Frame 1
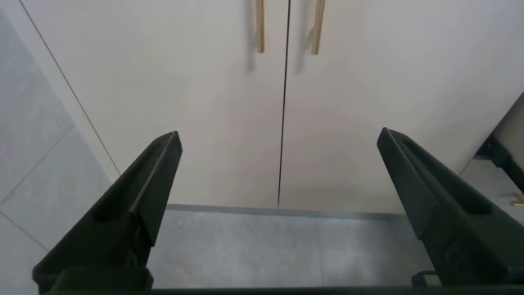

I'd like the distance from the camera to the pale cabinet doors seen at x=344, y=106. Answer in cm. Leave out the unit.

48.6

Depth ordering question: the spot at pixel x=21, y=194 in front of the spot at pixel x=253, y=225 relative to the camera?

Yes.

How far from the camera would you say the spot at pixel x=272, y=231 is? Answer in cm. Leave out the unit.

79.2

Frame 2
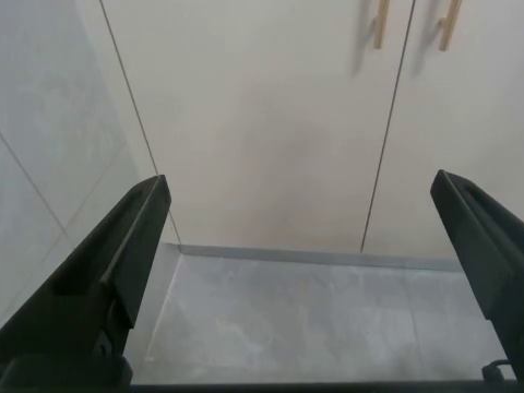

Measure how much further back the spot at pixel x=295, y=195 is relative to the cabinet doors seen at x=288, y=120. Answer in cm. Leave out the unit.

10.2

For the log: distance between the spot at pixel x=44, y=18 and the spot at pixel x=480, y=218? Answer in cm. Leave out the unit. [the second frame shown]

48.9

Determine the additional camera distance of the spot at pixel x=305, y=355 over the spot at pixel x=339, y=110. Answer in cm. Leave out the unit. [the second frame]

19.4

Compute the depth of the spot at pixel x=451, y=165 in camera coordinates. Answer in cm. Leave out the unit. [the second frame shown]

58.3

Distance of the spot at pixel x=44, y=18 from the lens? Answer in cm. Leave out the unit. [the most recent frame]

41.3

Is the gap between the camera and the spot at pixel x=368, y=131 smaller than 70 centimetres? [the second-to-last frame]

Yes.

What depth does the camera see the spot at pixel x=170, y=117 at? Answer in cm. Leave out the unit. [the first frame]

51.3

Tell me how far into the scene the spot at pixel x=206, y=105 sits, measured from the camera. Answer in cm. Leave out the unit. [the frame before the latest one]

49.2

